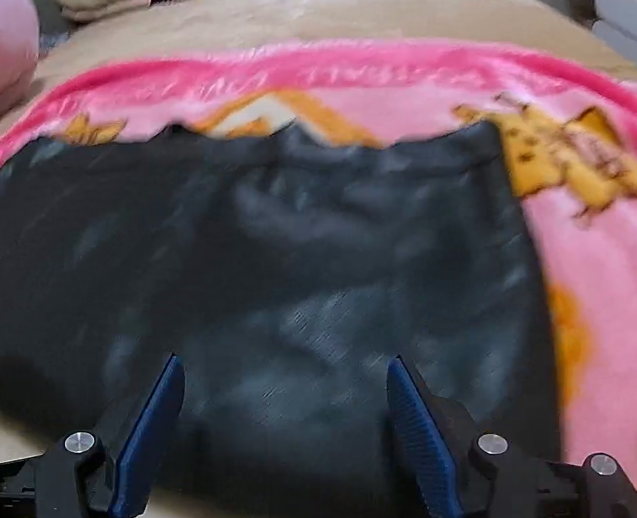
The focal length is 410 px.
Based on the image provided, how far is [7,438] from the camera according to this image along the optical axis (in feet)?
0.542

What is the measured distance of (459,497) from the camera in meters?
0.064

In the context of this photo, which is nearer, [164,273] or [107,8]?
[164,273]

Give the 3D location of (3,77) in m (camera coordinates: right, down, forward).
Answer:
(-0.658, -0.392, 0.604)

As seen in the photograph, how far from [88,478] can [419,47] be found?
633mm

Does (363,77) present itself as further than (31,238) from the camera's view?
Yes

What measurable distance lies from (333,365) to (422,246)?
0.255 ft

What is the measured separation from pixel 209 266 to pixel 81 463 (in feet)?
0.486

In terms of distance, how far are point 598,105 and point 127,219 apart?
48.8cm

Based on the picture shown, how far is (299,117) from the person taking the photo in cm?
40.4

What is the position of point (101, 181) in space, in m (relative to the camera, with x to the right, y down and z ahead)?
(-0.161, -0.059, 0.269)

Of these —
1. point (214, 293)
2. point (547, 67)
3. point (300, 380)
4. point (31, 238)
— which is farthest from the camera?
point (547, 67)

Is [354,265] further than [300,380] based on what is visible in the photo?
Yes

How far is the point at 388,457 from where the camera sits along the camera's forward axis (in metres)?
0.136

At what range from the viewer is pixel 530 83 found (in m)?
0.436

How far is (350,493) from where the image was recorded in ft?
0.430

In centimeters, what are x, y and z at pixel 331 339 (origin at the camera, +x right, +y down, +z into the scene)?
(0.6, 3.4, 17.1)

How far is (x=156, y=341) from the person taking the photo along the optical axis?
17.7 cm

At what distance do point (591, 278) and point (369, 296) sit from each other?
15.6cm

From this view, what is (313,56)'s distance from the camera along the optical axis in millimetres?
544

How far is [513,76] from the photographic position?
0.453 m

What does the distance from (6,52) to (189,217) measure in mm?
768

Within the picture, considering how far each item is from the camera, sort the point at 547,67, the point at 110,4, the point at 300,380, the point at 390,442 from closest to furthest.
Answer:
the point at 390,442 → the point at 300,380 → the point at 547,67 → the point at 110,4
